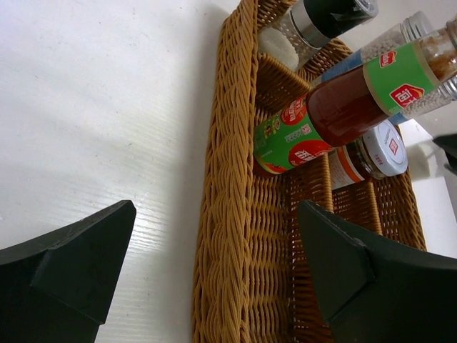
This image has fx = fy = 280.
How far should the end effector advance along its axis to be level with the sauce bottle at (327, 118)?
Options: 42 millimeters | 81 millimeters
81 millimeters

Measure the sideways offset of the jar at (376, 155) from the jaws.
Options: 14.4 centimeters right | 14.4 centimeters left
14.4 centimeters right

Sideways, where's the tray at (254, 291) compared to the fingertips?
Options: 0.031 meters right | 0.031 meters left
0.031 meters right

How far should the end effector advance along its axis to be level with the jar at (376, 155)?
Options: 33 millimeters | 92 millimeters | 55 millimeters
92 millimeters

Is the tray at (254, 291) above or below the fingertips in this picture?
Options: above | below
below

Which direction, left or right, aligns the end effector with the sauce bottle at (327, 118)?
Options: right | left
right

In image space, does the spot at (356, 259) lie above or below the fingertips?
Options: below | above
below

